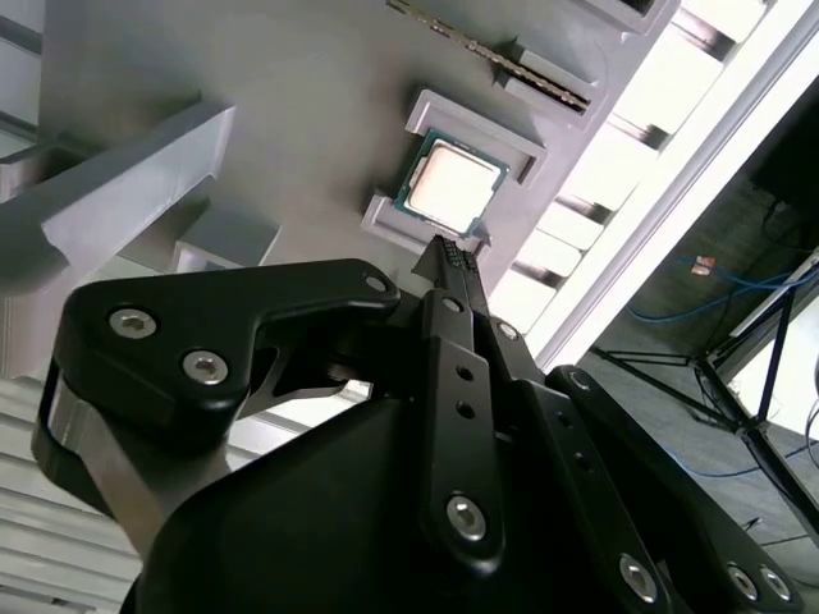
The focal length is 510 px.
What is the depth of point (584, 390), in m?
0.12
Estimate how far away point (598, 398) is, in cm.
11.5
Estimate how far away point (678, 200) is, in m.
0.24
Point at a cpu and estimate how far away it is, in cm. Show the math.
Pixel: (449, 186)
Edge pixels: (413, 166), (488, 204)
Size in the image = sqrt((488 - 413)^2 + (204 - 166)^2) = 84 px
Real size ≈ 3.6 cm
Depth = focal length * real size / size in the image = 510 * 3.6 / 84 = 21.9 cm
